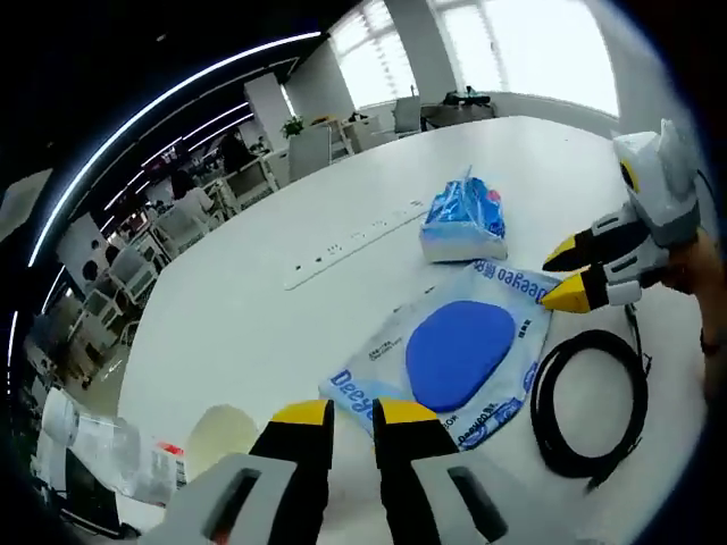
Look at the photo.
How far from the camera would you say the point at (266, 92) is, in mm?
approx. 3895 mm

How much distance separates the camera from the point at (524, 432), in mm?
approx. 124 mm

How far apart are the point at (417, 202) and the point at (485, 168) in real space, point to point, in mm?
approx. 234 mm

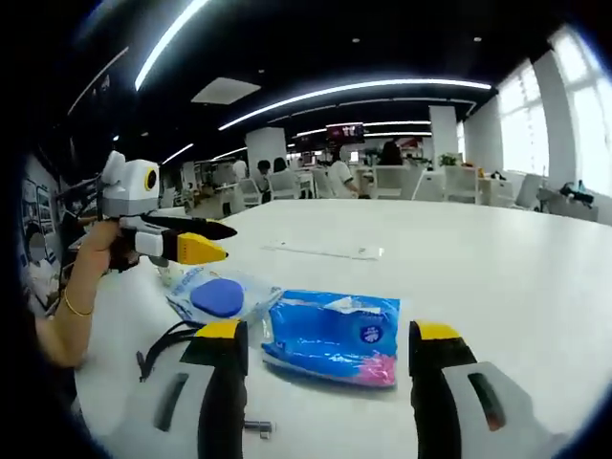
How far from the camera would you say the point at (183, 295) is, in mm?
approx. 284 mm

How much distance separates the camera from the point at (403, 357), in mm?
approx. 173 mm

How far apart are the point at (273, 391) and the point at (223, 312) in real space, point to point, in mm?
approx. 144 mm

